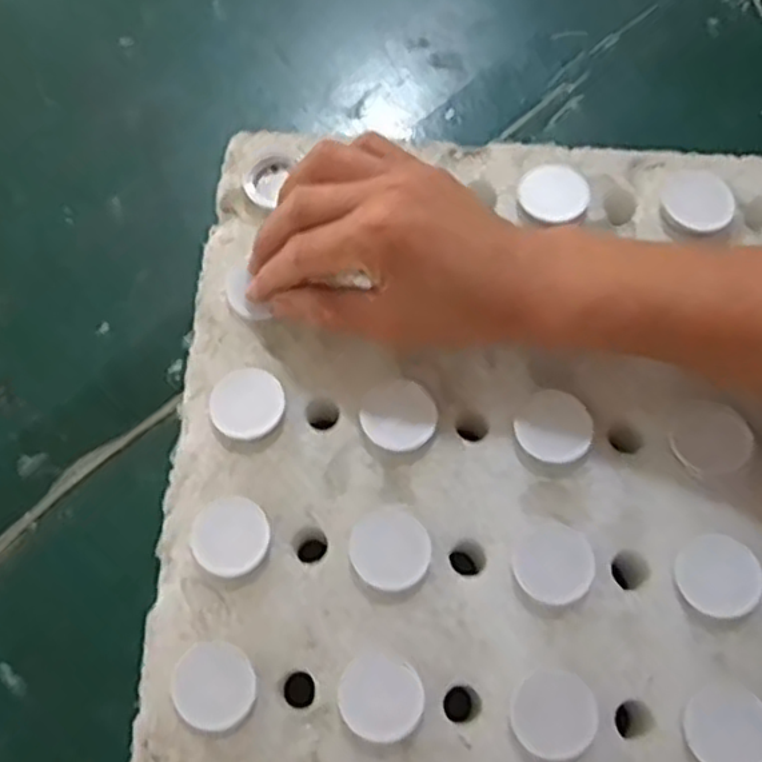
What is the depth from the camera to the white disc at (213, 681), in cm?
34.6
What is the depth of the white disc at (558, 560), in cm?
35.8
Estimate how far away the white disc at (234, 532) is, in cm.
36.5
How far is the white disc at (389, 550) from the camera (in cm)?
36.2
